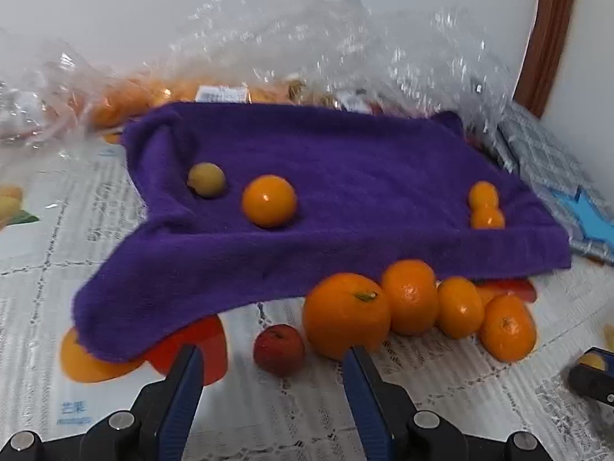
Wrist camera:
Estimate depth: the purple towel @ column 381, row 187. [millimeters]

293 millimeters

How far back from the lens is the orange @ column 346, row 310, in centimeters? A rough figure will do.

15 centimeters

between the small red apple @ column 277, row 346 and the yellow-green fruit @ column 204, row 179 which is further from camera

the yellow-green fruit

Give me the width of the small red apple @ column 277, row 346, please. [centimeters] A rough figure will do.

2 centimeters

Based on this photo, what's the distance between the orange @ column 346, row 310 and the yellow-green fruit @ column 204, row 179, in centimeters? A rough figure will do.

14 centimeters

